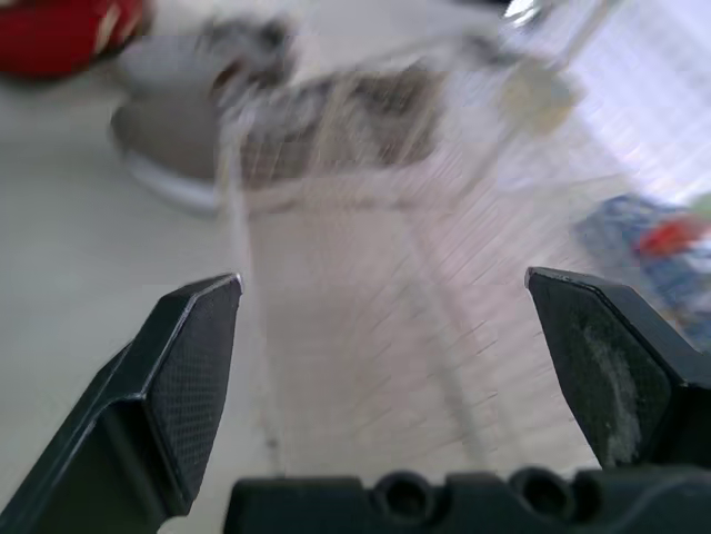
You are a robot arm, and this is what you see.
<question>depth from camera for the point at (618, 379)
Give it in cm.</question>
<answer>6.8 cm</answer>
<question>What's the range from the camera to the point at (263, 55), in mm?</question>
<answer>390 mm</answer>
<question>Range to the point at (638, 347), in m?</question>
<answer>0.064 m</answer>
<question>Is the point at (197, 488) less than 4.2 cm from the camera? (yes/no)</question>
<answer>no</answer>
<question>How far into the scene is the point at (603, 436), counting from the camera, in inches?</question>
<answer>2.8 in</answer>
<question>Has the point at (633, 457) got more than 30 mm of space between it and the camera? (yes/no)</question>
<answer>yes</answer>
